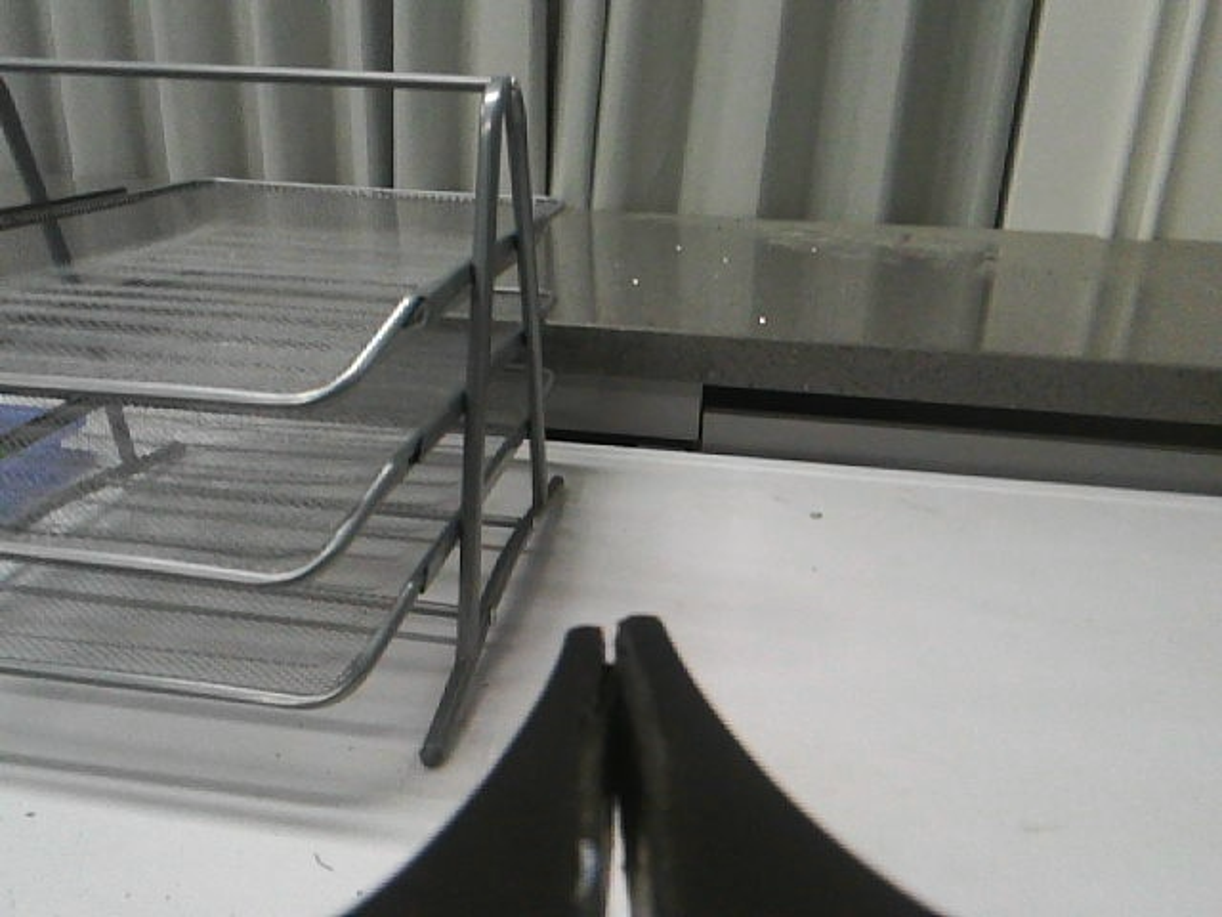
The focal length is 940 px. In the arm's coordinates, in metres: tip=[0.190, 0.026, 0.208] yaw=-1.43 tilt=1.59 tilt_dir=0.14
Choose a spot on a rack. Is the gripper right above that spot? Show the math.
Rack: at (273, 386)
Where the gripper would land: below the image
Gap right in the image ≈ -0.121 m
Gap up in the image ≈ 0.223 m
Image right, in the arm's axes = (cos(yaw), sin(yaw)) = (cos(-1.43), sin(-1.43)) = (0.140, -0.990)
Image up, in the arm's axes = (-sin(yaw), cos(yaw)) = (0.990, 0.140)
Move = gap right · image right + gap up · image up = -0.121 · (0.140, -0.990) + 0.223 · (0.990, 0.140) = (0.204, 0.151) m
New position = tip + move = (0.190, 0.026) + (0.204, 0.151) = (0.394, 0.177) m
Distance to move = √(0.204² + 0.151²) = 0.254 m
Lined up (within 0.02 m)? 0.254 ≥ 0.02, so no
